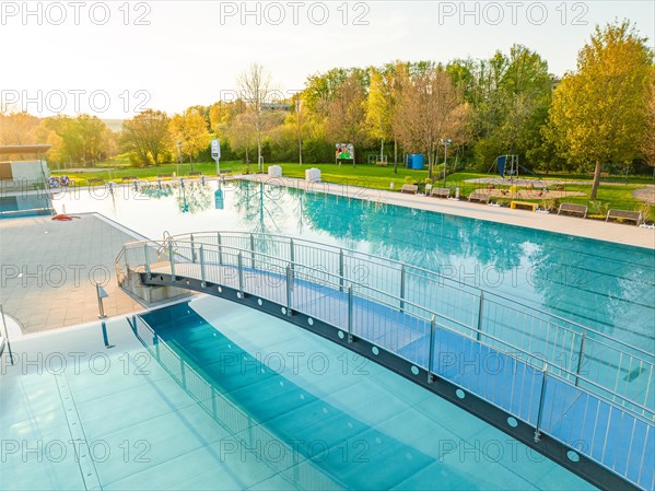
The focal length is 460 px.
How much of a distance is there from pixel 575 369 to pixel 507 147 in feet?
106

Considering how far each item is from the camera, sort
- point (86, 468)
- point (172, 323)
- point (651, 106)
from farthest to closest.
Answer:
point (651, 106), point (172, 323), point (86, 468)

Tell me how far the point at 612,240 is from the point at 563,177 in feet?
64.2

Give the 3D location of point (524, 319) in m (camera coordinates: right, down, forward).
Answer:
(4.34, 1.64, 10.11)

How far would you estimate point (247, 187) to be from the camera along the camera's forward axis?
3352 cm

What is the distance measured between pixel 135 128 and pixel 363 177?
31.6m

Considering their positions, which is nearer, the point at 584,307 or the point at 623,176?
the point at 584,307

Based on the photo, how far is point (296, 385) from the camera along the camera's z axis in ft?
27.1

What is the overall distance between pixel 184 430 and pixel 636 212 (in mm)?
19044

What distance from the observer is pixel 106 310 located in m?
11.0

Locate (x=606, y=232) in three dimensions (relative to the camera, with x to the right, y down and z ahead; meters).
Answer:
(10.52, -0.50, 17.31)

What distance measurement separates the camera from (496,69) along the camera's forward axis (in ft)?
163

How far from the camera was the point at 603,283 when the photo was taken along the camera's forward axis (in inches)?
499

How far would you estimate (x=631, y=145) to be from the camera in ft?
66.3

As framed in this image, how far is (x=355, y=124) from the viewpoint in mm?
44096

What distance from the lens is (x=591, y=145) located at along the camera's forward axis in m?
20.4

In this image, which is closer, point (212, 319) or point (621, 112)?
point (212, 319)

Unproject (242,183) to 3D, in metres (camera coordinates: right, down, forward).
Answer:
(-6.70, -4.90, 36.02)

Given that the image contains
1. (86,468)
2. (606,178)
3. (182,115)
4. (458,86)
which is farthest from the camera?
(182,115)

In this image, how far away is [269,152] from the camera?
51929 mm

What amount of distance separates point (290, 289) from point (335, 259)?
263 inches

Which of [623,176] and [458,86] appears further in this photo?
[458,86]

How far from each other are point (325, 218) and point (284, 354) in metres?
13.2
